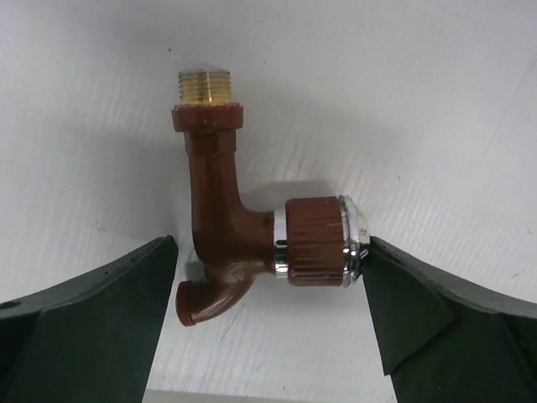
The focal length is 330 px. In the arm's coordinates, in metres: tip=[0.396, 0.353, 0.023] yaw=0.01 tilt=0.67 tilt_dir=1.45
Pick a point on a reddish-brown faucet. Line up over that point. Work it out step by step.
Reddish-brown faucet: at (312, 243)
Spot straight below the gripper: (266, 244)
Offset right in the picture ≈ 0.015 m
Offset up in the picture ≈ 0.010 m
Picture right, in the arm's axes = (cos(yaw), sin(yaw)) = (cos(0.01), sin(0.01)) = (1.000, 0.010)
Picture up, in the arm's axes = (-sin(yaw), cos(yaw)) = (-0.010, 1.000)
Move = offset right × picture right + offset up × picture up = 0.015 × (1.000, 0.010) + 0.010 × (-0.010, 1.000) = (0.015, 0.010) m
Goal = tip + move = (0.396, 0.353) + (0.015, 0.010) = (0.411, 0.363) m
Distance to move = √(0.015² + 0.010²) = 0.018 m
Lined up to begin with (within 0.02 m)? 0.018 < 0.02, so yes
